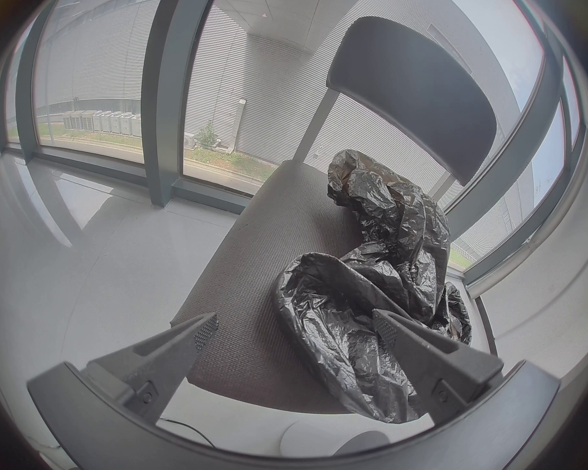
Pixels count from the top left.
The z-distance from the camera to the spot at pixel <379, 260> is 0.135 metres.
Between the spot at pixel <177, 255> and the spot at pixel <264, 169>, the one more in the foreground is the spot at pixel <177, 255>.
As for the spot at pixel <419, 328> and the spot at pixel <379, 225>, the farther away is the spot at pixel <379, 225>.
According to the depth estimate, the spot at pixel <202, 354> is 0.082 metres from the camera.
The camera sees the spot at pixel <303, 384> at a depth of 0.090 metres.
